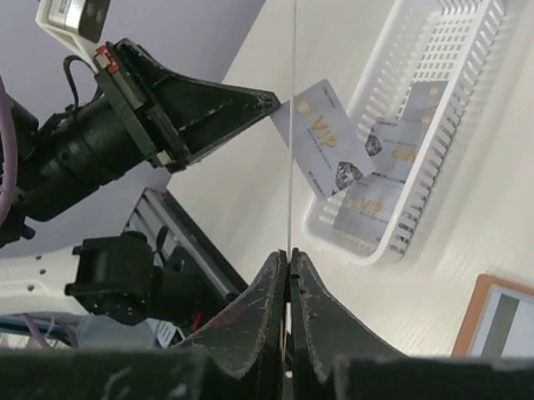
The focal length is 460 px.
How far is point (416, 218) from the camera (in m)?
0.387
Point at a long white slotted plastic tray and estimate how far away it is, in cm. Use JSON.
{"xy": [444, 21], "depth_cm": 44.3}
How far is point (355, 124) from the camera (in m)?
0.439
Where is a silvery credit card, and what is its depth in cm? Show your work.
Position in the image: (331, 156)
Edge pixels: (297, 95), (348, 185)
Size in the image = √((348 - 297)² + (185 - 95)²) = 103 px
Actual size ≈ 8.0 cm
Distance = focal length · actual size / size in the image = 460 · 8.0 / 103 = 35.7 cm
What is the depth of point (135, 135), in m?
0.320
